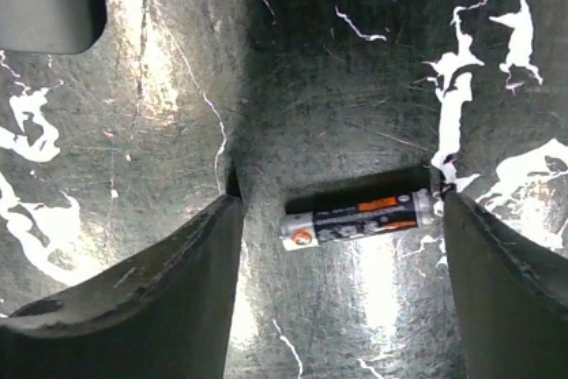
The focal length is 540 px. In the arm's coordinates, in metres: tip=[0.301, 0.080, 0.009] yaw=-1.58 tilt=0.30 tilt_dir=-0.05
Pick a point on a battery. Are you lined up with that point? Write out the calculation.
Battery: pixel (407, 210)
Spot straight below the gripper: (347, 207)
Offset right in the picture ≈ 0.017 m
Offset up in the picture ≈ 0.000 m
Picture right, in the arm's axes = (cos(yaw), sin(yaw)) = (cos(-1.58), sin(-1.58)) = (-0.009, -1.000)
Picture up, in the arm's axes = (-sin(yaw), cos(yaw)) = (1.000, -0.009)
Move = offset right × picture right + offset up × picture up = 0.017 × (-0.009, -1.000) + 0.000 × (1.000, -0.009) = (0.000, -0.017) m
Target = tip + move = (0.301, 0.080) + (0.000, -0.017) = (0.301, 0.063) m
Distance to move = √(0.000² + (-0.017)²) = 0.017 m
Lined up (within 0.02 m)? 0.017 < 0.02, so yes
